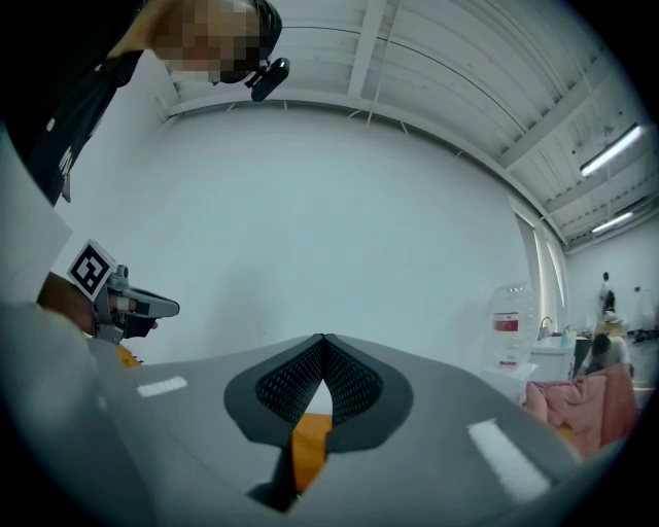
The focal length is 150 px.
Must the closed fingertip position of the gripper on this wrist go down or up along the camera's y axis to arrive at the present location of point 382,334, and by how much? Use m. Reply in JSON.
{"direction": "down", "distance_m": 0.289}

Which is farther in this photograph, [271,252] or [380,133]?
[380,133]

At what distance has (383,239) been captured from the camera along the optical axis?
79.1 centimetres

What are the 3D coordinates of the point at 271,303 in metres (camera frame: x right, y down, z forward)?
(-0.253, 0.186, 0.645)

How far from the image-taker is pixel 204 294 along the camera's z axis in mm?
617

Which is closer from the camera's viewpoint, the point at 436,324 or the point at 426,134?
the point at 436,324

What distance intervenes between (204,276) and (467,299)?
1.484 metres

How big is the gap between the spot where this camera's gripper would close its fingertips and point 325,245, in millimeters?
651

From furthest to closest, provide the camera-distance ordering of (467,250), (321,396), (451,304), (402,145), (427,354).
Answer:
(402,145), (467,250), (451,304), (427,354), (321,396)

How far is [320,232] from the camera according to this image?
0.760m

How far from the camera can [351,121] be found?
3.487ft

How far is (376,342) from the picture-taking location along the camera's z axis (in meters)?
0.650

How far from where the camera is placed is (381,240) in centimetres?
78.8

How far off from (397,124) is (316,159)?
38.94 inches

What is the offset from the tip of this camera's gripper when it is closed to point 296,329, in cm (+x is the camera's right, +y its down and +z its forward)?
(-13.5, 24.4, 52.0)

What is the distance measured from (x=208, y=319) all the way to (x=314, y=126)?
146.0cm

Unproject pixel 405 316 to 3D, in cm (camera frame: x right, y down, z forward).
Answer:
(37.3, 27.5, 69.7)

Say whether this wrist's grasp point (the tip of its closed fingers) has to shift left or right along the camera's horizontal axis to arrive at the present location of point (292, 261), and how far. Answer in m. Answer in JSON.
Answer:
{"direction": "left", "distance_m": 0.161}

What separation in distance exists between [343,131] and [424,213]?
878 millimetres

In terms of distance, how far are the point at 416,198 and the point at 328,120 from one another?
0.952 meters

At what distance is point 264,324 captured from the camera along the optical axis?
2.023ft

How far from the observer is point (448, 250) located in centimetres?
82.9

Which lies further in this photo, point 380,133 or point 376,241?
point 380,133

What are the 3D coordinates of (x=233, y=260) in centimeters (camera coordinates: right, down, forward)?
(-45.9, 0.1, 67.6)

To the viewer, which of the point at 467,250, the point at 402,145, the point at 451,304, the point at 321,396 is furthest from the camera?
the point at 402,145

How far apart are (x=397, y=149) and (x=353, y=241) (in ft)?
3.040

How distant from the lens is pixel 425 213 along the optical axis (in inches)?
34.58
